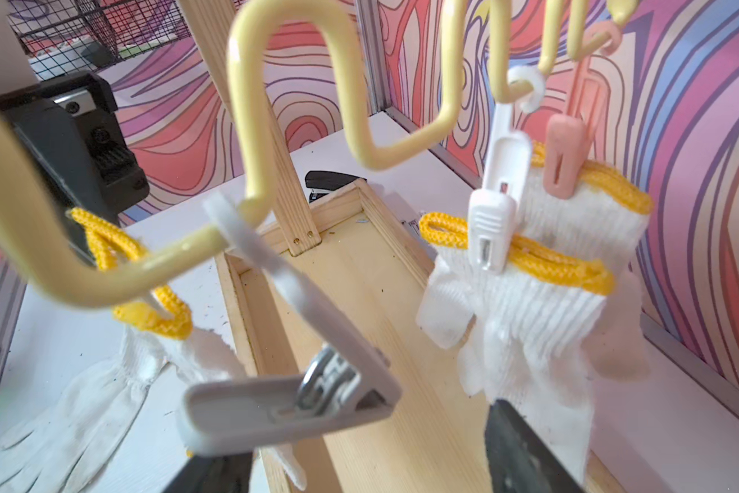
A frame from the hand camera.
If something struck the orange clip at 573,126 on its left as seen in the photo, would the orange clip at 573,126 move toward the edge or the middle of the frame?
the edge
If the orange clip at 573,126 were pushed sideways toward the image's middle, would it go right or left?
left
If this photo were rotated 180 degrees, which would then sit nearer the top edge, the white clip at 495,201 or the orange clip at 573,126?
the white clip
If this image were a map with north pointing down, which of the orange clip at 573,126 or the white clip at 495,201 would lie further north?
the white clip
